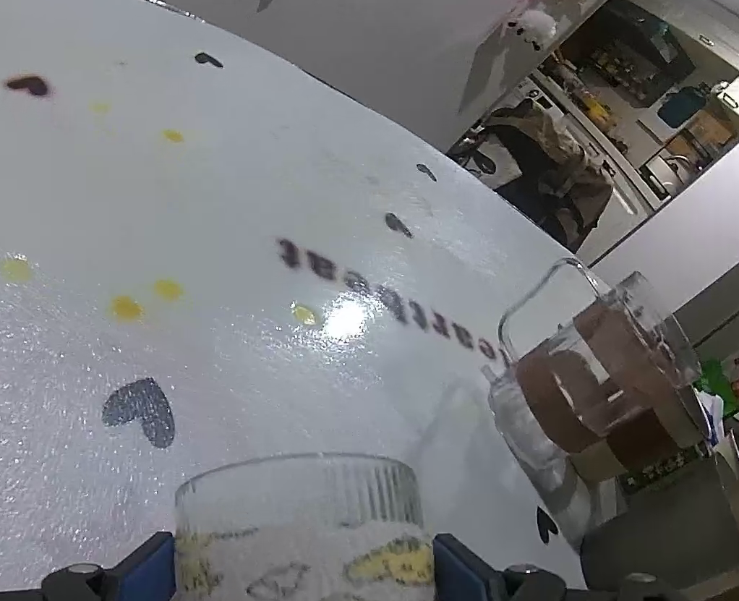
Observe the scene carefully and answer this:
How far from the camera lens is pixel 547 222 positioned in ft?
4.743

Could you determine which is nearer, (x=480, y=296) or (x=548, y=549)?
(x=548, y=549)

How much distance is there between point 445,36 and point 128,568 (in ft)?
4.096

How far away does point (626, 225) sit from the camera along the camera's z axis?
6.851 feet

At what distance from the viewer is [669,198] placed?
1948 millimetres

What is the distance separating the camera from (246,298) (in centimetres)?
26.3

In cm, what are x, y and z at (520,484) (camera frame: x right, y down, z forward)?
(9.8, 11.2, 31.9)

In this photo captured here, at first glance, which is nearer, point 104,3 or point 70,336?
point 70,336

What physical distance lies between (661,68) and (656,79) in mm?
86

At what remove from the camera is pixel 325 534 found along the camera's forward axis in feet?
0.350

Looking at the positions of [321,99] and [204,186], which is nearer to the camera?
[204,186]

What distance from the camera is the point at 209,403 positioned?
0.208 m

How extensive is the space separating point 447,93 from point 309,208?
3.286ft

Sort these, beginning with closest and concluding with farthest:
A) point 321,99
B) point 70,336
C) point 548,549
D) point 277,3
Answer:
point 70,336 < point 548,549 < point 321,99 < point 277,3

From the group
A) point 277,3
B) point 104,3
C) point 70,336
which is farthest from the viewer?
point 277,3

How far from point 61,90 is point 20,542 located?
10.95 inches

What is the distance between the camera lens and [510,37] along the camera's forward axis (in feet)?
3.709

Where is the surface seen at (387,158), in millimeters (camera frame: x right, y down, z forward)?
(21, -144, 532)

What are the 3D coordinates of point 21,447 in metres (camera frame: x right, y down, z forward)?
(-0.113, 0.043, 0.145)

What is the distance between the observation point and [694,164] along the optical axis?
2162 millimetres

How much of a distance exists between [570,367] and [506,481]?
0.262 ft

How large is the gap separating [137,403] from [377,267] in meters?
0.214

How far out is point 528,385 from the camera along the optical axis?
13.04 inches
